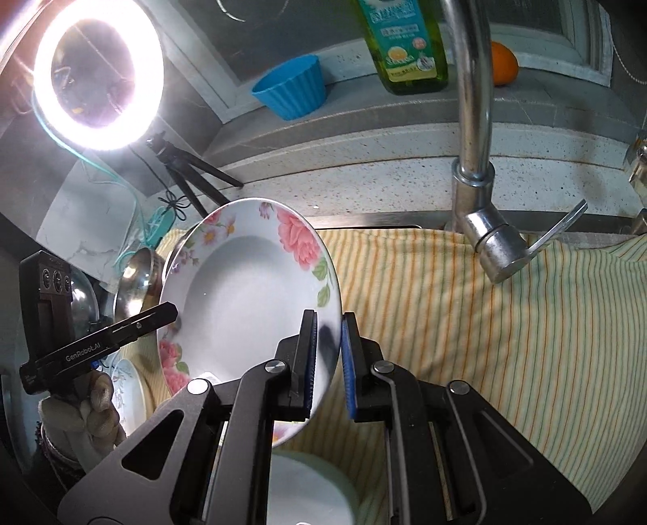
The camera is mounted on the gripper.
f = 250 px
**what is distance of point (252,262) to the camera
Roughly is fine. Tell me briefly.**
0.18 metres from the camera.

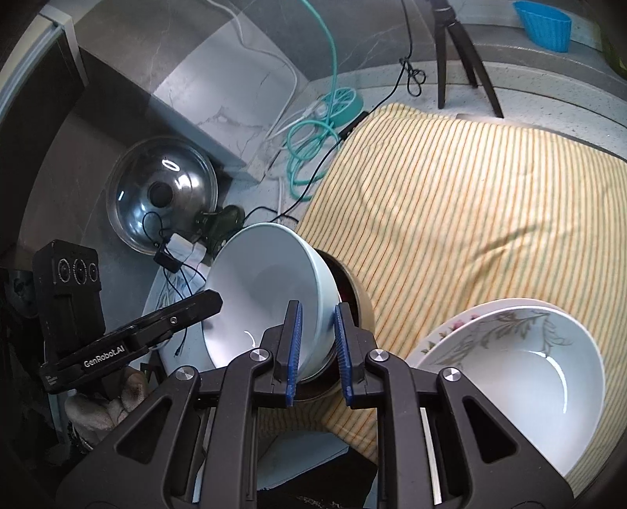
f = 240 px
**what is distance of point (209,181) to the camera
Roughly is fine. Tell me briefly.**
0.54 metres from the camera.

